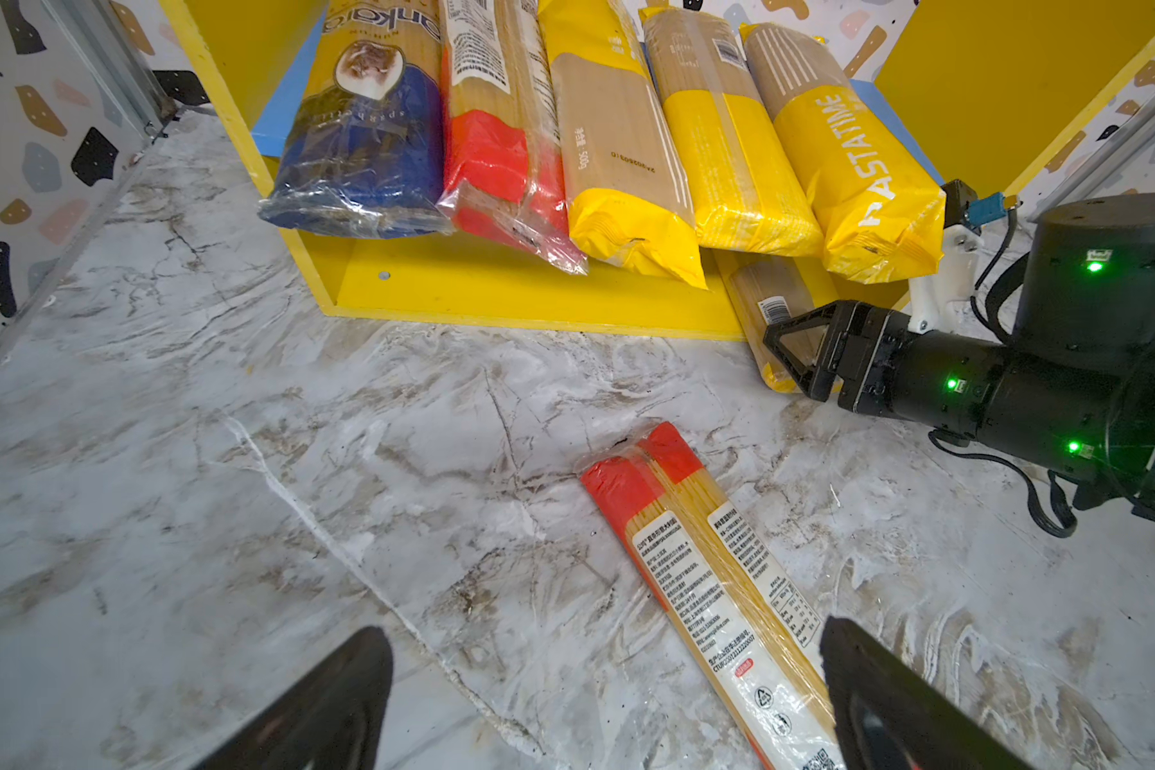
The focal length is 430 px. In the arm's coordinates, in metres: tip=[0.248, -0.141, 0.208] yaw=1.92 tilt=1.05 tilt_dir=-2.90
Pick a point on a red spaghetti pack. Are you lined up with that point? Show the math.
Red spaghetti pack: at (707, 573)
Where the gripper would land if lowered vertically: (543, 687)
Error right in the picture ≈ 0.099 m
Error up in the picture ≈ 0.058 m
Picture right, in the arm's axes = (cos(yaw), sin(yaw)) = (cos(1.92), sin(1.92)) = (-0.342, 0.940)
Picture up, in the arm's axes = (-sin(yaw), cos(yaw)) = (-0.940, -0.342)
Move = error right * picture right + error up * picture up = 0.099 * (-0.342, 0.940) + 0.058 * (-0.940, -0.342) = (-0.088, 0.073) m
Target = tip + move = (0.248, -0.141) + (-0.088, 0.073) = (0.160, -0.068) m
Distance to move = sqrt((-0.088)^2 + 0.073^2) = 0.114 m
Lined up (within 0.02 m)? 0.114 >= 0.02, so no
